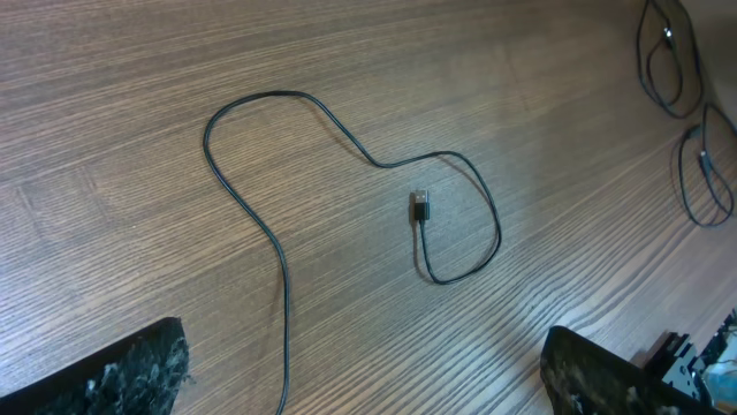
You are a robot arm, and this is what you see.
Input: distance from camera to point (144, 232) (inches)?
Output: About 10.5 in
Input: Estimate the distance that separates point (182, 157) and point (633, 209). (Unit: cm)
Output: About 56.0 cm
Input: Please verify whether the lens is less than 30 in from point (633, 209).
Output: Yes
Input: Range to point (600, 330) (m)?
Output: About 0.447 m
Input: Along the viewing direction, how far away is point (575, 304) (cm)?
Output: About 43.6 cm
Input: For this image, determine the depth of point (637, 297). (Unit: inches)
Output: About 19.1 in
